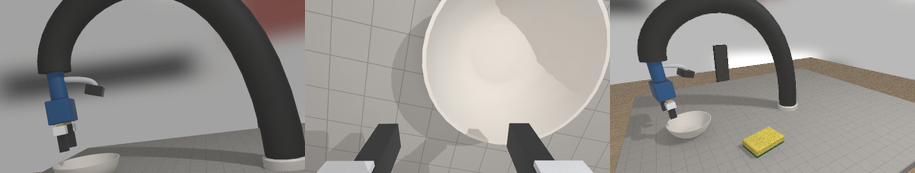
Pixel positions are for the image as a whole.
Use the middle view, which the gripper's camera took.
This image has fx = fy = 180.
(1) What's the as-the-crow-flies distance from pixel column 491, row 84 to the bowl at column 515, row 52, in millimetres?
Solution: 40 mm
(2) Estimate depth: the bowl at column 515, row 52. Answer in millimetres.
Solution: 188 mm
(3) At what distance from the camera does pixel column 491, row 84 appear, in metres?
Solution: 0.196 m
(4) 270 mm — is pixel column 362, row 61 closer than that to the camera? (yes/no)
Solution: yes
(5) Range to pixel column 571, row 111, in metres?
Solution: 0.165 m
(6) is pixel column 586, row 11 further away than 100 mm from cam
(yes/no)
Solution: yes
